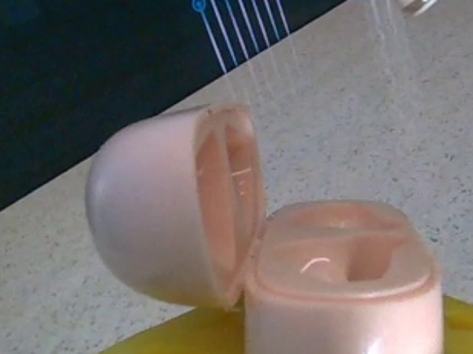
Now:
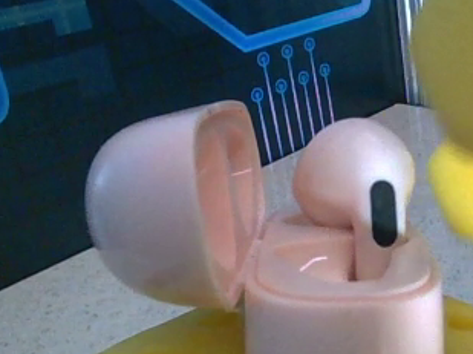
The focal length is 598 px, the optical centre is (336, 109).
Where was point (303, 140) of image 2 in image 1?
[257, 46]
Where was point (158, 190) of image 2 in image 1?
moved
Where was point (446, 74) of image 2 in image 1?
moved
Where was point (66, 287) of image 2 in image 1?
[24, 223]
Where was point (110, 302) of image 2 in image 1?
[71, 229]
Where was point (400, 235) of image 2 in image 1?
on the gripper
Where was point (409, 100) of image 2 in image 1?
out of view
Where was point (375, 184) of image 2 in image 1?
moved
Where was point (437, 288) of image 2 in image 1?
on the gripper
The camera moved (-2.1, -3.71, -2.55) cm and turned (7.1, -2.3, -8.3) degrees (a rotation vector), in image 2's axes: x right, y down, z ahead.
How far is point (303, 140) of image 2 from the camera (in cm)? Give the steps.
Match in image 1: (257, 46)
Lens distortion: small
Corrected for the turn = (257, 46) rotated by (-7.1, 2.3, 8.3) degrees = (286, 111)
Disparity in y = 111 − 140 = -29 px
Pixels from centre = 111 − 109 = 2 px
Depth = (focal length × move down − pixels from centre × move ahead) ÷ disparity = (598 × (-3.71) − 2 × (-2.55)) ÷ (-29) = (-2218.58 − (-5.1)) ÷ (-29) = -2213.48 ÷ (-29) = 76.3 cm
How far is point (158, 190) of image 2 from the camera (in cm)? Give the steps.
Match in image 1: it moved, so can't triangulate
Depth ≈ 6.2 cm
